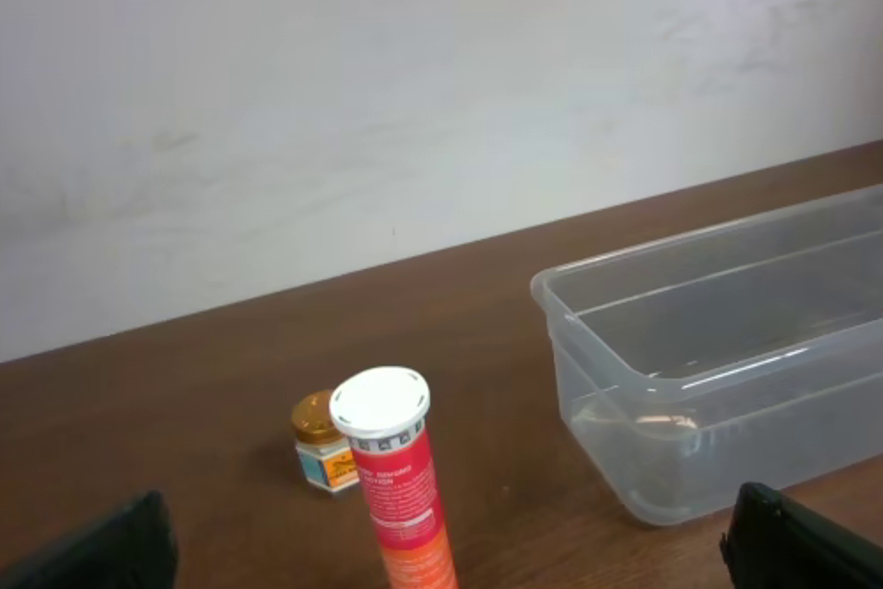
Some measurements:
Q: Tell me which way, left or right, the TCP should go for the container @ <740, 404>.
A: I'd say right.
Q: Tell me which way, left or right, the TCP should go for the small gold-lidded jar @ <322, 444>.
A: I'd say left.
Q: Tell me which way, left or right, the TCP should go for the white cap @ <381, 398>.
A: I'd say left.
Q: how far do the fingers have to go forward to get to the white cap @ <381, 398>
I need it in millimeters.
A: 83 millimeters or so.
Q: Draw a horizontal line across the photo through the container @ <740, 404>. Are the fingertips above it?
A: No.
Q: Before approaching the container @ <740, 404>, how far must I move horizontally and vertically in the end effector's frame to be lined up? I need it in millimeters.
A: The sideways and vertical offset from the gripper's axis to the container @ <740, 404> is 122 millimeters right and 70 millimeters down.
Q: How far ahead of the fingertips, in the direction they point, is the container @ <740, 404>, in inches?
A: That'd be 5.2 inches.
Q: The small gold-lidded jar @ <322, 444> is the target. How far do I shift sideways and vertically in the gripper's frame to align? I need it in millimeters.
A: Move the gripper 76 millimeters left and 141 millimeters down.
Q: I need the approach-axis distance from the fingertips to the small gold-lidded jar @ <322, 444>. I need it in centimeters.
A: 19.3 centimeters along the approach axis.
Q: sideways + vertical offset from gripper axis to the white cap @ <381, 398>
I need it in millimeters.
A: To center the white cap @ <381, 398> on the tool axis, the gripper moves 23 millimeters left and 33 millimeters down.
